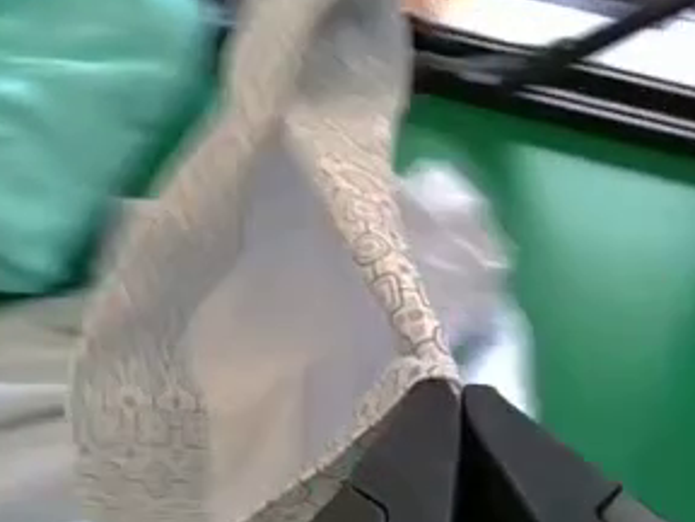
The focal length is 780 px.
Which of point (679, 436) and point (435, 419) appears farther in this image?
point (679, 436)

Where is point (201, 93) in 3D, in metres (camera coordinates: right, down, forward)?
(-0.103, -0.119, 0.561)

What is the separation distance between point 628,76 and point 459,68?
12.6cm

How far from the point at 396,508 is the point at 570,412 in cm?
37.4

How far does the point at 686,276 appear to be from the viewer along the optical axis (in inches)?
19.42

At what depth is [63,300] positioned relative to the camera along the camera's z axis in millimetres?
419

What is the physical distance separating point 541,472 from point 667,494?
0.361 metres

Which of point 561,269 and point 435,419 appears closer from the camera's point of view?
point 435,419

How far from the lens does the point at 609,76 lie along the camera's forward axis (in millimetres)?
580

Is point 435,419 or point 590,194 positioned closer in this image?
point 435,419

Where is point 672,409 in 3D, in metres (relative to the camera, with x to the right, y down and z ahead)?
(0.180, 0.082, 0.426)

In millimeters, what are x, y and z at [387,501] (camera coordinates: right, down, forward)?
(4, 22, 70)

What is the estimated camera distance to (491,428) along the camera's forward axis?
8.8cm

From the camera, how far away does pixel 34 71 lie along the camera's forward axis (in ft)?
1.578

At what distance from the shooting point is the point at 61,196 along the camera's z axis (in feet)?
1.432

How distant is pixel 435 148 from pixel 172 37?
20.1 centimetres

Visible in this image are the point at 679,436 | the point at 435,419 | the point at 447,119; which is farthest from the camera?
the point at 447,119

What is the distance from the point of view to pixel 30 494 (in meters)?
0.343

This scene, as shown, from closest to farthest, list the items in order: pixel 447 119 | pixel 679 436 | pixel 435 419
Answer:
pixel 435 419, pixel 679 436, pixel 447 119

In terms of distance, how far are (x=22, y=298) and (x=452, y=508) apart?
395mm

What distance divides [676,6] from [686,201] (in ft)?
0.432

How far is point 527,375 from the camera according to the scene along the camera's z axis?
1.411 feet

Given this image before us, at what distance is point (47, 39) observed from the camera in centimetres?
53.3
